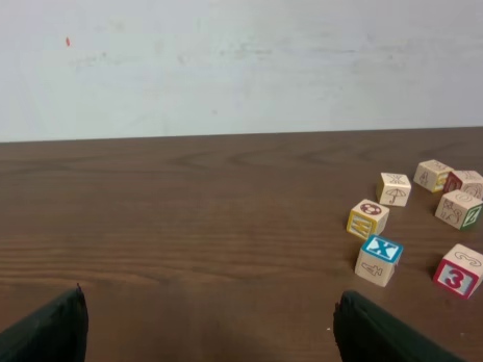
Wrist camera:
1. How about the wooden block at column 367, row 218, does it exceed 18 millimeters across?
Options: No | Yes
Yes
2. Camera-to-wooden block at column 367, row 218 range?
Options: 489 millimeters | 348 millimeters
348 millimeters
